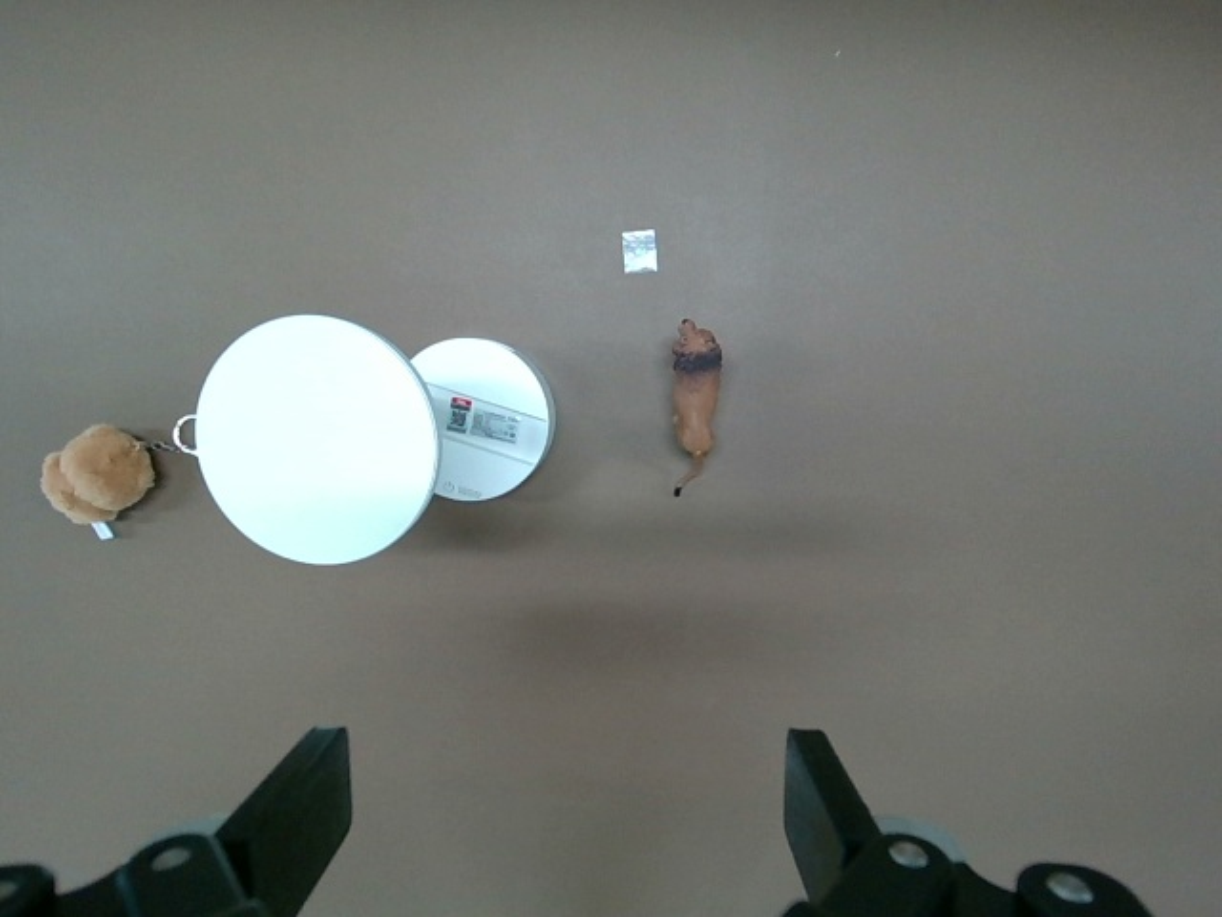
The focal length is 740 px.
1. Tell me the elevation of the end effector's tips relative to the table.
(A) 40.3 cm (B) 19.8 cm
A
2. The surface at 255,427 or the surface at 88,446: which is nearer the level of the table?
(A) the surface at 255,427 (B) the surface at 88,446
B
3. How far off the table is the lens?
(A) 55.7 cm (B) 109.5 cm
A
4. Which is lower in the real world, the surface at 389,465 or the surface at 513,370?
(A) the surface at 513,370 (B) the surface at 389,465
A
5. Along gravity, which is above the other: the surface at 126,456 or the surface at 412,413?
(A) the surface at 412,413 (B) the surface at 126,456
A
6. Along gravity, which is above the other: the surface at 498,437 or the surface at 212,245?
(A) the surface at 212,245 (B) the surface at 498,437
B
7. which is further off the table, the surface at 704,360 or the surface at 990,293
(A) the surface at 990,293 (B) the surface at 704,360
B
